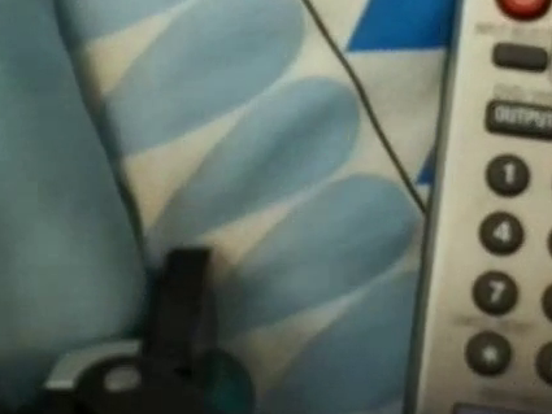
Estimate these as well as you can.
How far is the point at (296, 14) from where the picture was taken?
That's 15cm.
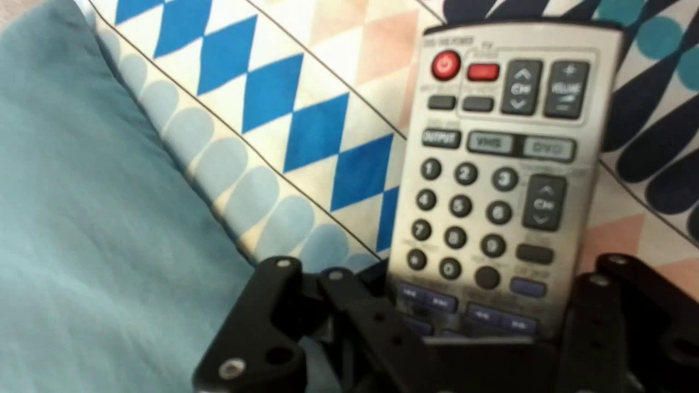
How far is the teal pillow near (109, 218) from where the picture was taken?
That's 14cm.
